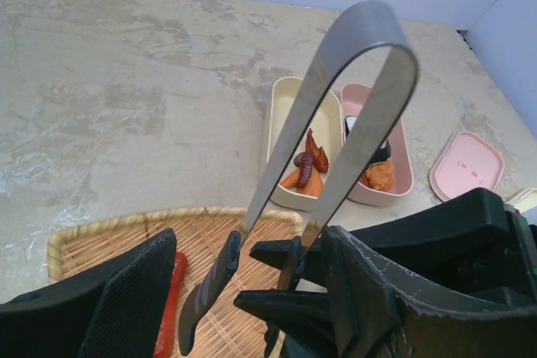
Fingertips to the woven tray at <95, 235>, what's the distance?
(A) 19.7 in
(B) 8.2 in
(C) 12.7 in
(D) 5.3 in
B

